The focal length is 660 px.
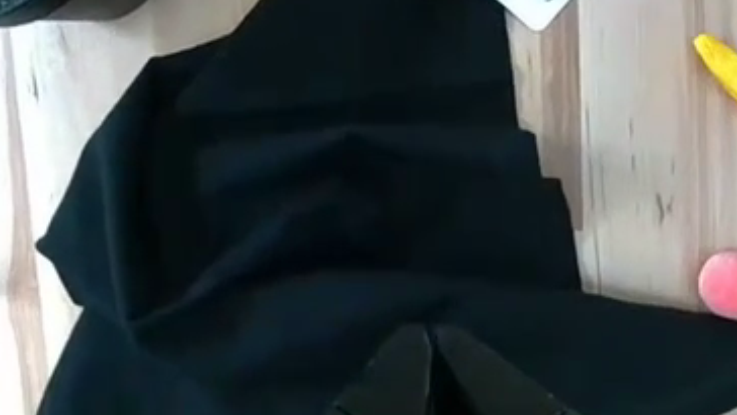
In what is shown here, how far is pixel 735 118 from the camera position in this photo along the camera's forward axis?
1.022ft

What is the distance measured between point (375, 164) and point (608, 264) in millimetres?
128

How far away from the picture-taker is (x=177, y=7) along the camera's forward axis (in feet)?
1.187

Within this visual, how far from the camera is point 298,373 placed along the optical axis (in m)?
0.331

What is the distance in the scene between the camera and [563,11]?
1.061 ft

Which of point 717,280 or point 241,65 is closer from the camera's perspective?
point 717,280

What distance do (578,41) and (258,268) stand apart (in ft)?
0.629

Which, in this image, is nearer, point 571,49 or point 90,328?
point 571,49

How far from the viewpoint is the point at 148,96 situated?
0.344 m

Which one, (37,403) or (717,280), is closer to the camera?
(717,280)

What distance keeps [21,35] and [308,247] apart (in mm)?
213

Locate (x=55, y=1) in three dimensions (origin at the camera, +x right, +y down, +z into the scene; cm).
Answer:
(-13.2, -8.7, 28.2)

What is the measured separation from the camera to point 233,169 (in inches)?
13.08

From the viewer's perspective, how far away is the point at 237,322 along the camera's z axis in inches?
12.66

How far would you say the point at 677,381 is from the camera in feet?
0.996

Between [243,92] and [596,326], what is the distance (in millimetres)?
209

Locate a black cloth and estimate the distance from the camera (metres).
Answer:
(312, 219), 0.325 metres

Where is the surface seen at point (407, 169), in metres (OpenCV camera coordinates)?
(0.019, -0.018, 0.318)
